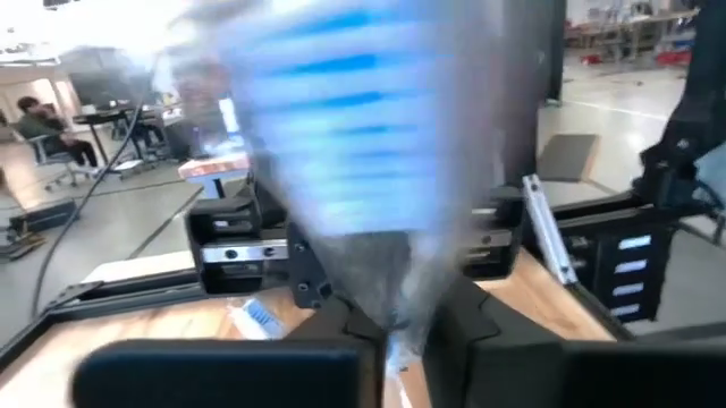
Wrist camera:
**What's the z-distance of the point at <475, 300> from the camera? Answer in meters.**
0.072

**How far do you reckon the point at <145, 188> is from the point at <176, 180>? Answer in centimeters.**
34.7

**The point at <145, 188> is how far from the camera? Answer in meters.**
4.352

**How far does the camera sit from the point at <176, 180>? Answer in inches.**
175.8

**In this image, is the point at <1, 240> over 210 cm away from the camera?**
Yep

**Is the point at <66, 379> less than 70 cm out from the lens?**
Yep

